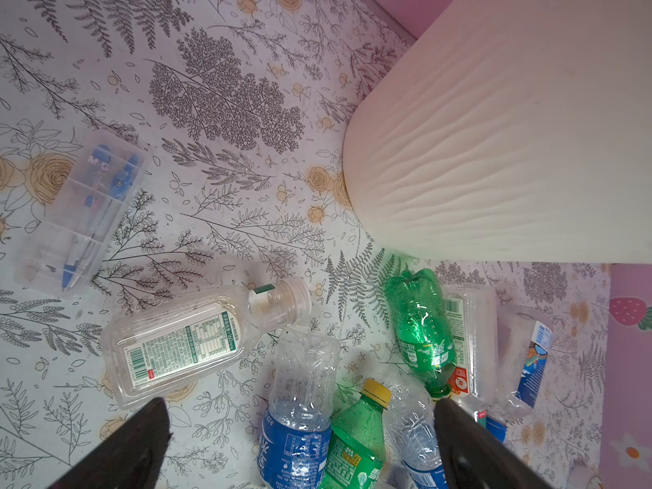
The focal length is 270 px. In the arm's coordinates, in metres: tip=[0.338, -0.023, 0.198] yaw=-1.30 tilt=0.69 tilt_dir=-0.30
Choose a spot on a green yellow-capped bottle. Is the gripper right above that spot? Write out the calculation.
Green yellow-capped bottle: pixel (414, 294)
Where the gripper would land: (231, 344)
Offset right in the picture: about 0.206 m
Offset up in the picture: about 0.033 m
Picture right, in the arm's axes = (cos(yaw), sin(yaw)) = (cos(-1.30), sin(-1.30)) = (0.267, -0.964)
Picture up, in the arm's axes = (-sin(yaw), cos(yaw)) = (0.964, 0.267)
Move = offset right * picture right + offset up * picture up = 0.206 * (0.267, -0.964) + 0.033 * (0.964, 0.267) = (0.087, -0.190) m
Target = tip + move = (0.338, -0.023) + (0.087, -0.190) = (0.425, -0.213) m
Distance to move = sqrt(0.087^2 + (-0.190)^2) = 0.209 m
Lined up (within 0.02 m)? 0.209 >= 0.02, so no
